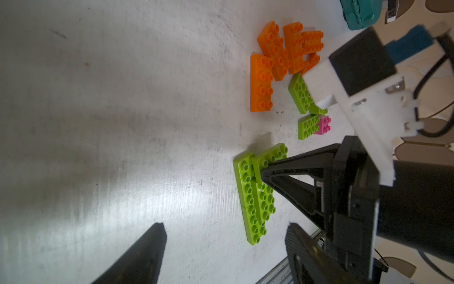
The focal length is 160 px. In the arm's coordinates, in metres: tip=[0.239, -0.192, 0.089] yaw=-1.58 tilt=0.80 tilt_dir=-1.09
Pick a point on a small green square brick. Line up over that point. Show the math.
Small green square brick: pixel (308, 127)
Where the gripper would land: (172, 190)
Gap right in the image ≈ 0.254 m
Gap up in the image ≈ 0.047 m
Image right, in the arm's axes = (cos(yaw), sin(yaw)) = (cos(-1.58), sin(-1.58)) = (-0.009, -1.000)
Image up, in the arm's axes = (-sin(yaw), cos(yaw)) = (1.000, -0.009)
Move = gap right × image right + gap up × image up = 0.254 × (-0.009, -1.000) + 0.047 × (1.000, -0.009) = (0.045, -0.254) m
Goal = tip + move = (0.239, -0.192) + (0.045, -0.254) = (0.284, -0.446) m
Distance to move = √(0.045² + (-0.254)²) = 0.258 m
Lined up before moving (within 0.02 m)? 0.258 ≥ 0.02, so no
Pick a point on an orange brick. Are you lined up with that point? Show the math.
Orange brick: pixel (270, 40)
Where the gripper would land: (172, 190)
Gap right in the image ≈ 0.122 m
Gap up in the image ≈ 0.151 m
Image right, in the arm's axes = (cos(yaw), sin(yaw)) = (cos(-1.58), sin(-1.58)) = (-0.009, -1.000)
Image up, in the arm's axes = (-sin(yaw), cos(yaw)) = (1.000, -0.009)
Move = gap right × image right + gap up × image up = 0.122 × (-0.009, -1.000) + 0.151 × (1.000, -0.009) = (0.150, -0.123) m
Goal = tip + move = (0.239, -0.192) + (0.150, -0.123) = (0.389, -0.315) m
Distance to move = √(0.150² + (-0.123)²) = 0.194 m
Lined up (within 0.02 m)? 0.194 ≥ 0.02, so no
